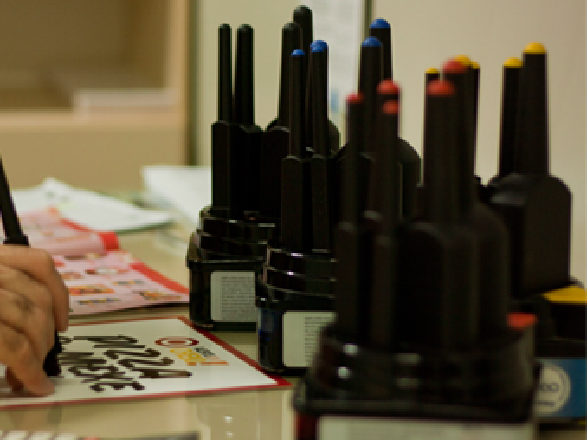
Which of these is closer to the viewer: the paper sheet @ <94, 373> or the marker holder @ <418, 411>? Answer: marker holder
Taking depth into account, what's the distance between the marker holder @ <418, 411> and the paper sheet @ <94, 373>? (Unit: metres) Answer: 0.264
